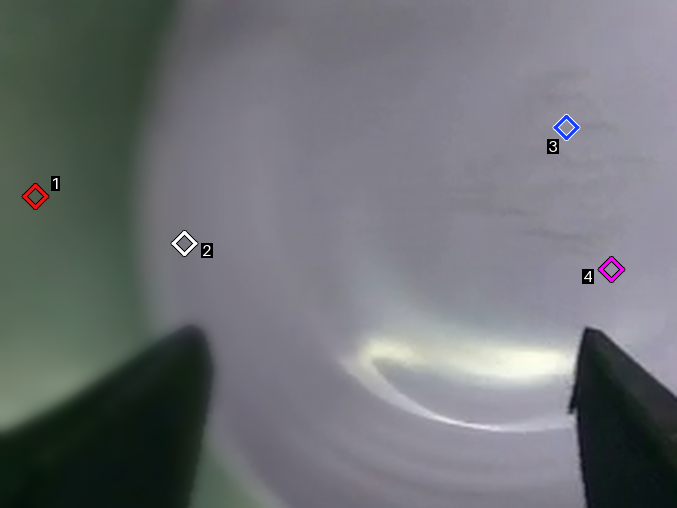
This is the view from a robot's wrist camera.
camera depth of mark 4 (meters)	0.23
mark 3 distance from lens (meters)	0.22
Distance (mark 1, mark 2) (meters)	0.03
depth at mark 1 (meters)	0.19
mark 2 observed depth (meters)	0.20
